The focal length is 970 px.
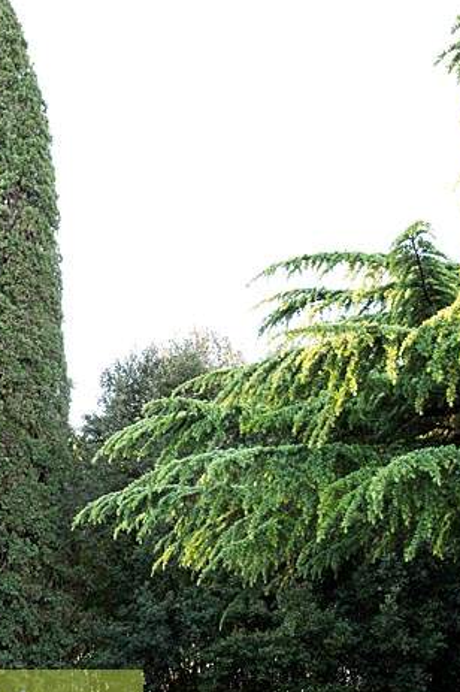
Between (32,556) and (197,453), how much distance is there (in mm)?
11412

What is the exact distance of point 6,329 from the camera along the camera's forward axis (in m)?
16.0

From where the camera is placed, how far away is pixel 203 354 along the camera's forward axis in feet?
58.3

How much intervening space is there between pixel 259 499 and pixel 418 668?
34.6 feet

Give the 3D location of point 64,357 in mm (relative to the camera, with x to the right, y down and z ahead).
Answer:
(-2878, 210, 16810)

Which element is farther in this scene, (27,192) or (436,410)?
(27,192)

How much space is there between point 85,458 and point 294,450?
13.3 m

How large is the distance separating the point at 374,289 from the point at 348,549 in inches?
48.1

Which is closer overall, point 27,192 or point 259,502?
point 259,502

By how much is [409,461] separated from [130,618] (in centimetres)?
1242

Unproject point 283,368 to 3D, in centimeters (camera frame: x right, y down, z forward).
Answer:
(20, 9, 367)

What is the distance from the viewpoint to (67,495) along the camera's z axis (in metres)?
15.6

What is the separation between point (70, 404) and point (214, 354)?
2.90m

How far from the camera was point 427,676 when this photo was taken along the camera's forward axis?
13296mm

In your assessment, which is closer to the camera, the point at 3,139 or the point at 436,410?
the point at 436,410

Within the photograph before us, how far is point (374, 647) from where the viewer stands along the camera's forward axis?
43.7 ft

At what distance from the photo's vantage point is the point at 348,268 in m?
4.55

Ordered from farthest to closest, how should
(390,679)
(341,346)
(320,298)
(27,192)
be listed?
(27,192), (390,679), (320,298), (341,346)

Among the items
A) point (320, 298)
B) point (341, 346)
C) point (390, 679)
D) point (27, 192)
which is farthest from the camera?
point (27, 192)

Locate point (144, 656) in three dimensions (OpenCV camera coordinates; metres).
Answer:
(-1.30, 4.74, 14.34)

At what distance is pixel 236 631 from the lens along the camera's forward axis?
45.4 ft

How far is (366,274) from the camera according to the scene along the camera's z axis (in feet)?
14.8

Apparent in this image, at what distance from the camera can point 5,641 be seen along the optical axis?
13850mm
